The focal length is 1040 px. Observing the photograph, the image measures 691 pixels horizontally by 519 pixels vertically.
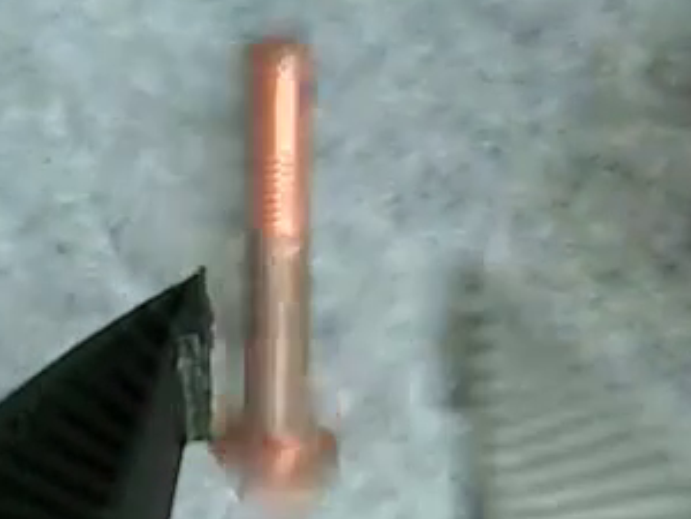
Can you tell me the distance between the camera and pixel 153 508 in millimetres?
109

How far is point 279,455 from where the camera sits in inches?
6.84

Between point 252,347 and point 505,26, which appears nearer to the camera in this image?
point 505,26

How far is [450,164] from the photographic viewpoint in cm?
15.6

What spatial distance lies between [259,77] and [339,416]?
0.210ft

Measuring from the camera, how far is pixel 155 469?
0.359ft

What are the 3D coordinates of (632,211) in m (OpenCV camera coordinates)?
(0.043, -0.007, 0.160)

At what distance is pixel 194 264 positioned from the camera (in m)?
0.17

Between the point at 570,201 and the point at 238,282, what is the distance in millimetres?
53

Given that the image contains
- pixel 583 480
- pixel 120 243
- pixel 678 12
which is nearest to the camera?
pixel 583 480

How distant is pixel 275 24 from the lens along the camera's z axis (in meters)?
0.14

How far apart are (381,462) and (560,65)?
0.08 m

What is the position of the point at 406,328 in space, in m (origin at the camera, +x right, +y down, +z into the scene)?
(0.010, 0.011, 0.172)

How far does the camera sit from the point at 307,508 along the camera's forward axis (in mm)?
194

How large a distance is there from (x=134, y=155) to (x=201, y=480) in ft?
0.22

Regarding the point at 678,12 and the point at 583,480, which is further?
the point at 678,12

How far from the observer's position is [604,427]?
0.10 metres

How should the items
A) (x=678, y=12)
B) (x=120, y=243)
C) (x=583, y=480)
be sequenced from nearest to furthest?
(x=583, y=480), (x=678, y=12), (x=120, y=243)

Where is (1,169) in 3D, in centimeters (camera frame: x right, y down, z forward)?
(-5.3, -1.4, 15.7)

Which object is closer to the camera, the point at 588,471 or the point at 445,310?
the point at 588,471

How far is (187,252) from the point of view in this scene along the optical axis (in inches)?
6.49
